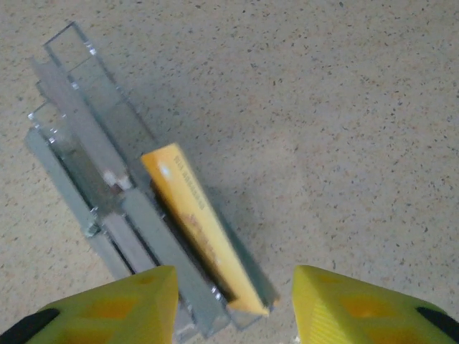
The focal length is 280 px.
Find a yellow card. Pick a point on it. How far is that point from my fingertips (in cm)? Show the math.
Where the fingertips would meet: at (234, 279), depth ≈ 9.3 cm
Yellow card: at (201, 230), depth ≈ 13.6 cm
Forward = object depth − fingertip depth = 13.6 − 9.3 = 4.3 cm
Right of the fingertips ≈ -1.6 cm
Down from the fingertips ≈ -0.8 cm
Straight-line distance = √(forward² + right² + down²) = √(4.3² + (-1.6)² + (-0.8)²) = 4.7 cm
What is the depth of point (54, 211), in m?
0.252
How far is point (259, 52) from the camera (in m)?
0.262
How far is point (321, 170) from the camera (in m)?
0.250
